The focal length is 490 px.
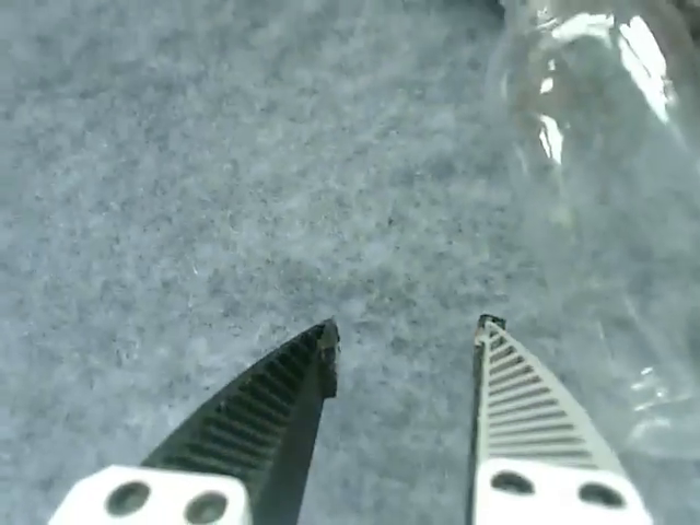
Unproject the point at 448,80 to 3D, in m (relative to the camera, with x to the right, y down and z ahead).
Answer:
(0.028, -0.051, 0.139)

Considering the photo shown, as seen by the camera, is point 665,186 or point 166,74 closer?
point 665,186

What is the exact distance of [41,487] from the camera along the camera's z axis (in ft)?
0.529

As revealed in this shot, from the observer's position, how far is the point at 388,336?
0.137 metres

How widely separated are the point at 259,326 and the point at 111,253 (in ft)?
0.190

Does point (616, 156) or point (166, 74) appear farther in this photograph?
point (166, 74)

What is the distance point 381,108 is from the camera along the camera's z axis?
143 mm

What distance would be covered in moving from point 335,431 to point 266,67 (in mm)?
111

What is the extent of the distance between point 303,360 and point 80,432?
0.094 m

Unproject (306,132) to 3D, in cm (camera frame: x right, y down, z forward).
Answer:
(-1.3, -3.9, 14.8)

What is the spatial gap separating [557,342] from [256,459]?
3.21 inches

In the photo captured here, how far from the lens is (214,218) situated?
15.4 centimetres

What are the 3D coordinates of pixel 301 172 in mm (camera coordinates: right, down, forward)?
(-14, -27, 147)

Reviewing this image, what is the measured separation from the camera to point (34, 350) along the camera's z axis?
16.7 cm

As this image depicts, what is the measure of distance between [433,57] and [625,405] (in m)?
0.104

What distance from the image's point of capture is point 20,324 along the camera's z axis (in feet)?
0.555

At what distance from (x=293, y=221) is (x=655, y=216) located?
9.6cm

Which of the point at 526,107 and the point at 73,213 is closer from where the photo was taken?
the point at 526,107

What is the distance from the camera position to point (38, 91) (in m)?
0.174

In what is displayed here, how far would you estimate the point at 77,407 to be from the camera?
0.160 meters

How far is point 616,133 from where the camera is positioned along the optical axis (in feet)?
0.416
